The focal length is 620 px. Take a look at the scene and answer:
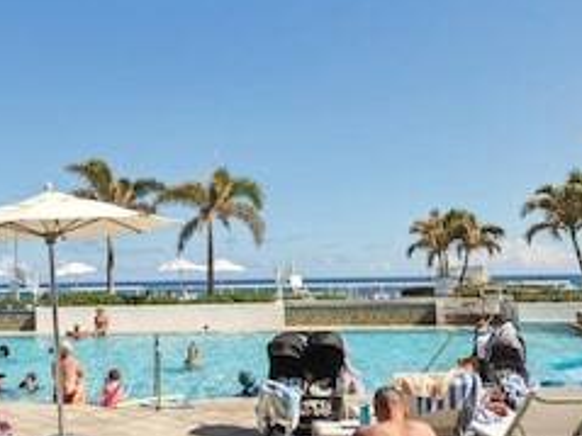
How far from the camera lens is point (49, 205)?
18.6 ft

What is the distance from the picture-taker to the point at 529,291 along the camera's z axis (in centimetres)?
2617

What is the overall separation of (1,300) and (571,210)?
23.2 metres

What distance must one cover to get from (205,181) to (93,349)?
35.2ft

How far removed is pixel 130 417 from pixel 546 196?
25.8m

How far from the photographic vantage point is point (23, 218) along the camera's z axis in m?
5.38

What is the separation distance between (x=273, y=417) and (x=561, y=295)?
20.2 m

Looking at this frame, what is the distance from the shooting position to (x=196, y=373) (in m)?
13.8

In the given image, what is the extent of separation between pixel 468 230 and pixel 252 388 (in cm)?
2734

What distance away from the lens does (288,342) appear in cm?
683

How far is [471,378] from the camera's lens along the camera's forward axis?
5924 mm

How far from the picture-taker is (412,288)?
29.4 metres

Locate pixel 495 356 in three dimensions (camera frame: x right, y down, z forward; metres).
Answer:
(2.31, 1.69, 7.78)

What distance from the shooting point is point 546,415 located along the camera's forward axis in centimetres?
532

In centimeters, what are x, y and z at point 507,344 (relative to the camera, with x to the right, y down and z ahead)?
(244, 155, 780)

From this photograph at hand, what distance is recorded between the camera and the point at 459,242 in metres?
36.2

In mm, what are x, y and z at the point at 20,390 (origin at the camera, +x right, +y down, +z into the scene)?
(-5062, 3234, 10520)

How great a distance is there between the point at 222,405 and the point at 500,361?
346 centimetres
